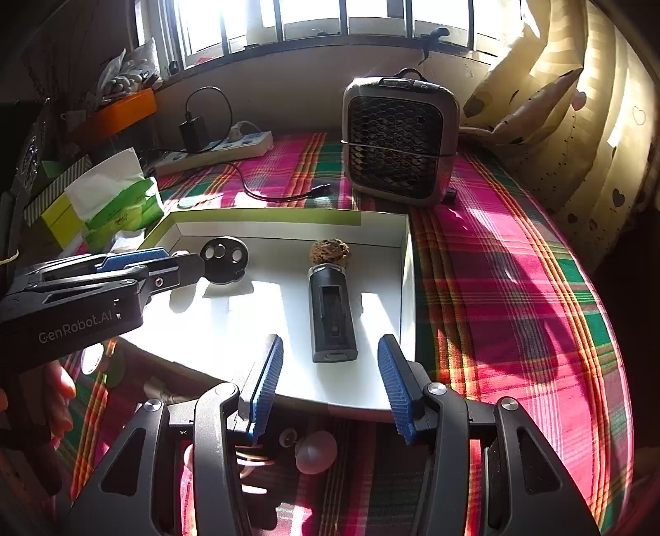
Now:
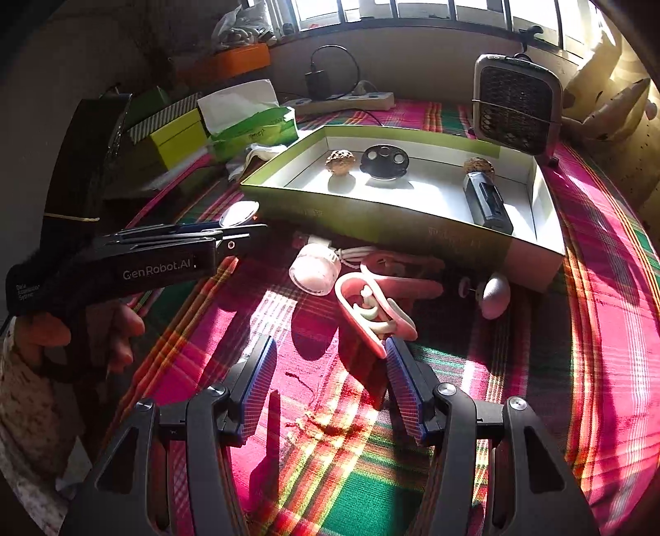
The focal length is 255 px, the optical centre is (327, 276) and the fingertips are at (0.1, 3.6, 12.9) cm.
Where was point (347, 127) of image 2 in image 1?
[194, 210]
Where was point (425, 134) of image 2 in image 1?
[276, 210]
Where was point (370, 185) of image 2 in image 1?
[208, 296]
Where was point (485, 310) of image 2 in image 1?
[303, 470]
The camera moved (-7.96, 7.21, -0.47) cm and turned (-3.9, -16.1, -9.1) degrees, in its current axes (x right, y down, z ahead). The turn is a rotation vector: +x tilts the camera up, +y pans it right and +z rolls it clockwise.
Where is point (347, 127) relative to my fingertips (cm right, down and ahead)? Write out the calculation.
Match in image 1: (194, 210)
Lens distortion: too large to triangulate
Estimated depth ≈ 25.5 cm
Right of the camera ≈ 2.3 cm
Down from the camera ≈ -17.1 cm
Offset = (right, down, depth) - fingertips = (2.3, -17.1, 25.5) - (0.1, 3.6, 12.9) = (2.2, -20.7, 12.6) cm
Between the fingers? no
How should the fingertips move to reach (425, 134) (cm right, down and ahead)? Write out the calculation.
Match in image 1: (276, 210)
Lens distortion: too large to triangulate
Estimated depth ≈ 21.7 cm
Right of the camera ≈ 10.1 cm
Down from the camera ≈ -14.6 cm
Offset = (right, down, depth) - fingertips = (10.1, -14.6, 21.7) - (0.1, 3.6, 12.9) = (10.0, -18.2, 8.8) cm
Between the fingers? no
